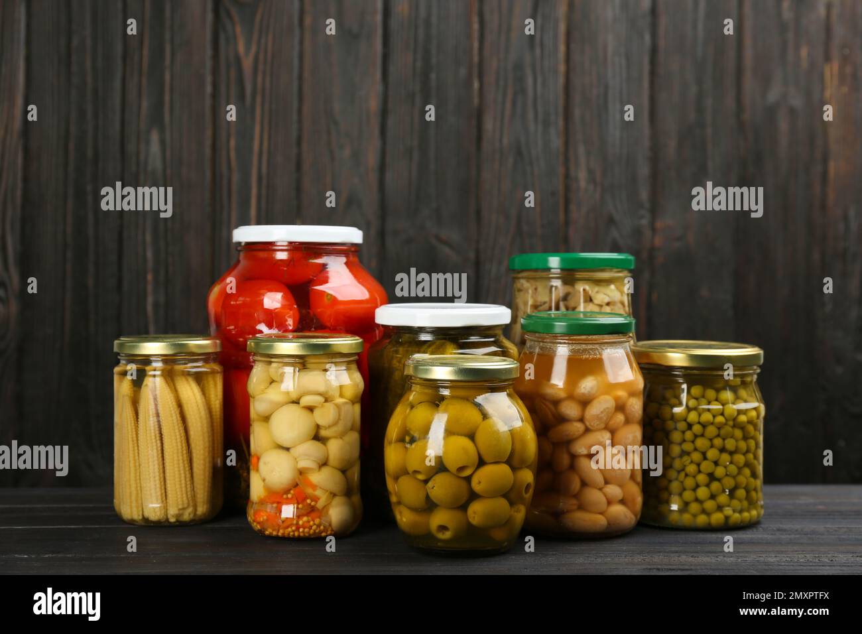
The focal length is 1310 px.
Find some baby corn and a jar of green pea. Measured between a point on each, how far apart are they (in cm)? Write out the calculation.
Baby corn: pixel (197, 439), depth ≈ 83.3 cm
Jar of green pea: pixel (703, 434), depth ≈ 82.3 cm
Gap in the image plane ≈ 31.9 cm
Depth gap = 83.3 − 82.3 = 1.0 cm
Straight-line distance = √(gap in the image plane² + depth gap²) = √(31.9² + 1.0²) = 31.9 cm
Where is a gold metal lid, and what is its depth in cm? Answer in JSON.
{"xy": [697, 353], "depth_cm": 82.6}
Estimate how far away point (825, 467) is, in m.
1.035
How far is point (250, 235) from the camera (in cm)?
86.2
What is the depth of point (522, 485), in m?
0.771
